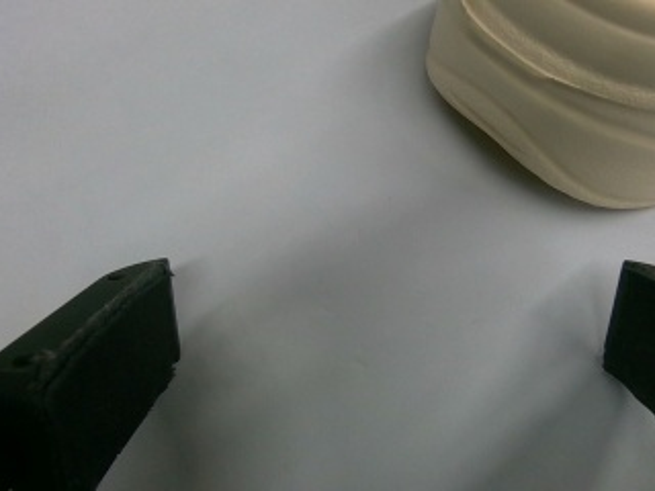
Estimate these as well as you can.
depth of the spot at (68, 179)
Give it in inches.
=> 4.7
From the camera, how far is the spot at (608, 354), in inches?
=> 3.6
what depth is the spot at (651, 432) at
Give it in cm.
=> 8.6
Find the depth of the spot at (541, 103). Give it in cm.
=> 9.6
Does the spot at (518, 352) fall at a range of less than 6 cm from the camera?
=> No.
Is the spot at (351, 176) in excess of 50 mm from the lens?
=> Yes.
